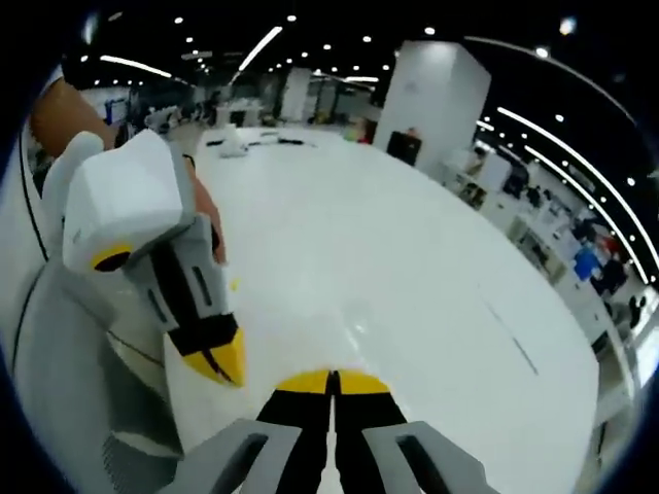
(1) Out of the point at x=253, y=388 and the point at x=485, y=174, which is closer in?
Solution: Going with the point at x=253, y=388.
(2) How distant is the point at x=288, y=133 from the point at x=253, y=388, in mm?
Solution: About 1430 mm.
(3) Tell me the distance between the point at x=485, y=174 and the point at x=231, y=378. Answer in mm.
Solution: roughly 2500 mm
(4) Tell me by how much the point at x=288, y=133 is farther from the camera than the point at x=231, y=378. Answer in mm.
Solution: Depth difference is 1081 mm.
(5) Which one is more in the foreground, the point at x=338, y=361 or the point at x=300, y=163?
Solution: Going with the point at x=338, y=361.
(6) distance the point at x=300, y=163 and the point at x=338, y=361
Answer in mm.
Solution: I get 717 mm.
